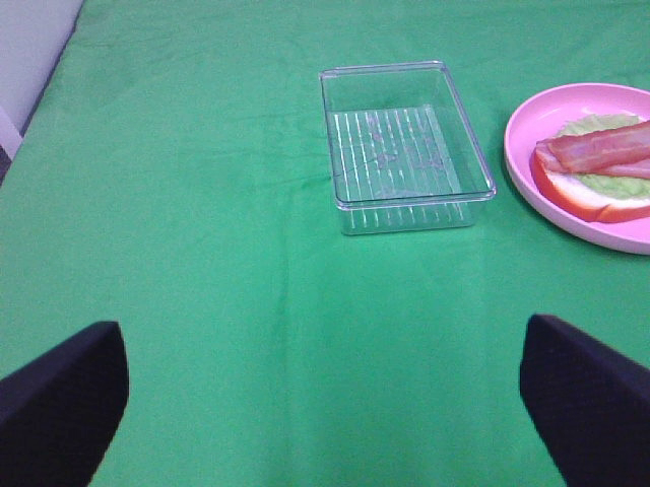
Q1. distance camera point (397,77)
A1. 21.0 in.

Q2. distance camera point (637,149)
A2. 17.5 in.

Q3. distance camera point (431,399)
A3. 14.0 in.

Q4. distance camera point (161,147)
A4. 20.6 in.

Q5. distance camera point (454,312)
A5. 15.6 in.

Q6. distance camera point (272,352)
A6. 14.9 in.

